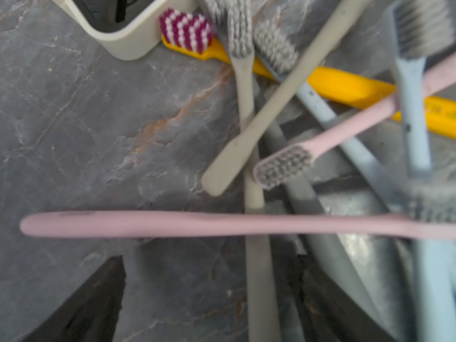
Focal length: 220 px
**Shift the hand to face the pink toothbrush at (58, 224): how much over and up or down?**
The move is 7.1 cm left and 0.9 cm up.

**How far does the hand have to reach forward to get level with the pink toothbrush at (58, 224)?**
Still 1.6 cm.

